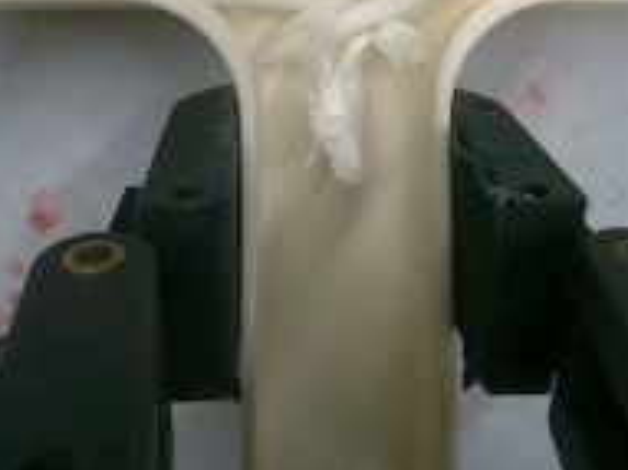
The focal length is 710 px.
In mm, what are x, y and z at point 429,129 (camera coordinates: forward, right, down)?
(90, 15, -13)

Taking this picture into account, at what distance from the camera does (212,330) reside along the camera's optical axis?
7.3 centimetres

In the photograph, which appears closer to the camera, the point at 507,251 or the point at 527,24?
the point at 507,251

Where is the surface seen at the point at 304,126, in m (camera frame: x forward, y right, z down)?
(0.093, -0.001, -0.014)

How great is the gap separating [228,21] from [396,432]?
0.059m

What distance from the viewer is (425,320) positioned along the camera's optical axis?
0.094 m

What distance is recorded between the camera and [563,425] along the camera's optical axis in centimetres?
7.4

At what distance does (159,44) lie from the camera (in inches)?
4.12

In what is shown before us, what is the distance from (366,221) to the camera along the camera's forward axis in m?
0.094

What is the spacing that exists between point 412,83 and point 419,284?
2.6 centimetres

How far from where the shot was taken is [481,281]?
78 millimetres

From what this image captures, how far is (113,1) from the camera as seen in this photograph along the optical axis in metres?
0.080

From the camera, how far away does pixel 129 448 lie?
48 mm

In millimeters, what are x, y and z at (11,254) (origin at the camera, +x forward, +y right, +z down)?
(108, -46, 3)

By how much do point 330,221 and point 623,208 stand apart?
51mm

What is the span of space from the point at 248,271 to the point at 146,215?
0.068 ft

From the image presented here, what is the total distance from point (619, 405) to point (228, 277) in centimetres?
3.8

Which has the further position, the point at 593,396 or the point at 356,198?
the point at 356,198

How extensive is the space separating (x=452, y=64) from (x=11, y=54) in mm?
64

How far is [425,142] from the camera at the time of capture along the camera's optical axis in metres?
0.092
